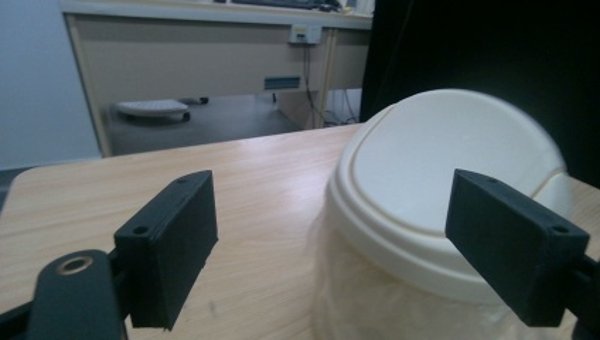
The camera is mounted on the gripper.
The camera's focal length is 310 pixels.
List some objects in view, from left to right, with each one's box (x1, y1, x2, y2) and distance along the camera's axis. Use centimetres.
- beige office desk: [0, 126, 600, 340], 29.5 cm
- beige office desk: [61, 0, 371, 156], 123.4 cm
- white chair base: [115, 99, 190, 122], 185.1 cm
- white power socket box: [289, 24, 323, 44], 152.4 cm
- white plastic trash can: [313, 89, 572, 340], 15.2 cm
- black curtain: [361, 0, 600, 187], 111.6 cm

